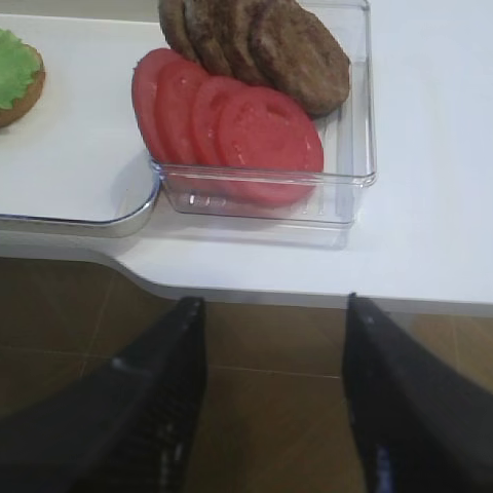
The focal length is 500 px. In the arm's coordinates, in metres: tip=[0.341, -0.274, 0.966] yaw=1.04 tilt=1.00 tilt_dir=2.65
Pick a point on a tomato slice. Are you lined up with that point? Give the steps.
Tomato slice: pixel (145, 76)
Spot straight below the gripper: (291, 461)
Offset right in the image: about -0.080 m
Offset up in the image: about 0.192 m
Image right, in the arm's axes = (cos(yaw), sin(yaw)) = (cos(1.04), sin(1.04)) = (0.506, 0.862)
Image up, in the arm's axes = (-sin(yaw), cos(yaw)) = (-0.862, 0.506)
Move = offset right * image right + offset up * image up = -0.080 * (0.506, 0.862) + 0.192 * (-0.862, 0.506) = (-0.206, 0.028) m
New position = tip + move = (0.341, -0.274) + (-0.206, 0.028) = (0.135, -0.246) m
Distance to move = sqrt((-0.206)^2 + 0.028^2) = 0.208 m
Lined up (within 0.02 m)? 0.208 >= 0.02, so no
